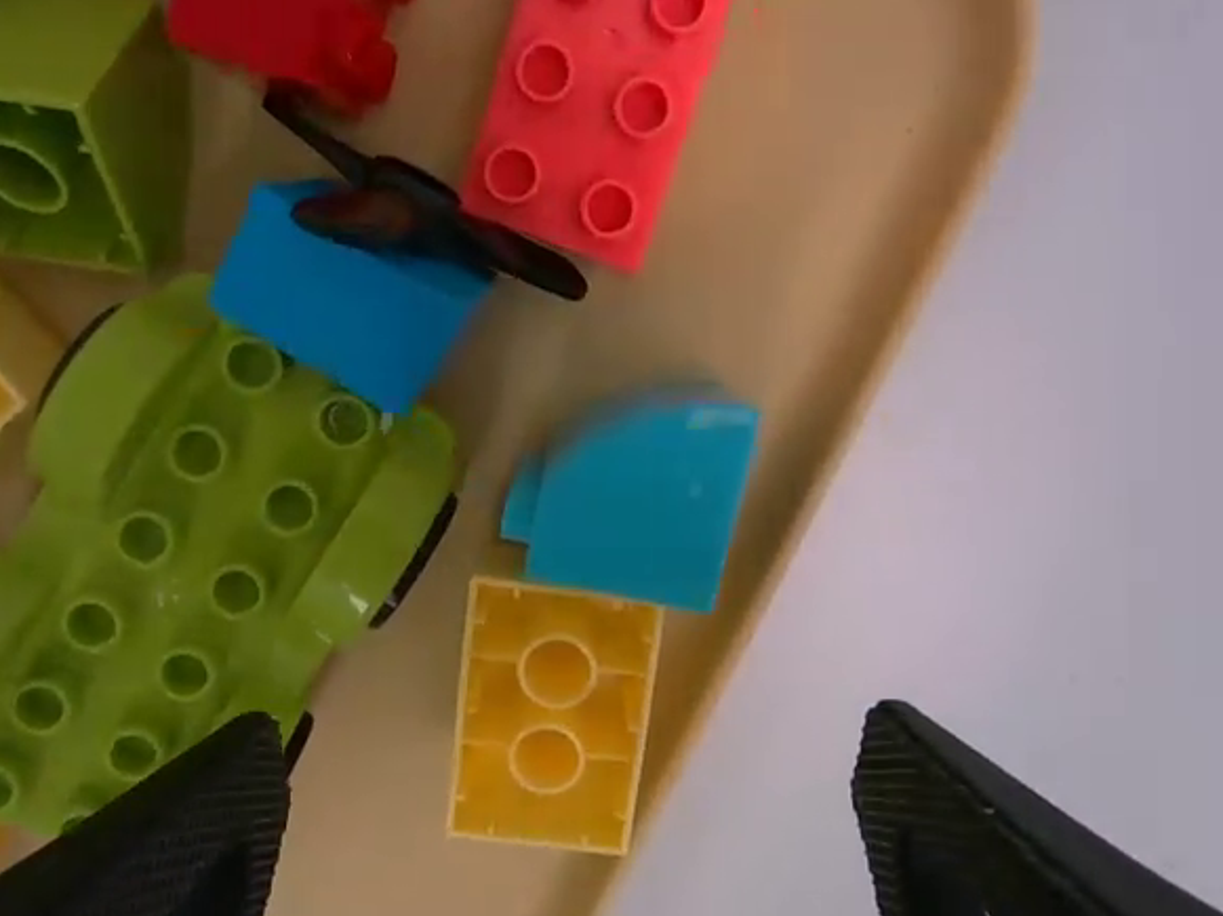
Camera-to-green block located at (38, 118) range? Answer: about 11.8 cm
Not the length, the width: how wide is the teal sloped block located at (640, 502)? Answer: about 3.6 cm
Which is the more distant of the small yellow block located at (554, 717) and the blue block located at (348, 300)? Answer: the small yellow block
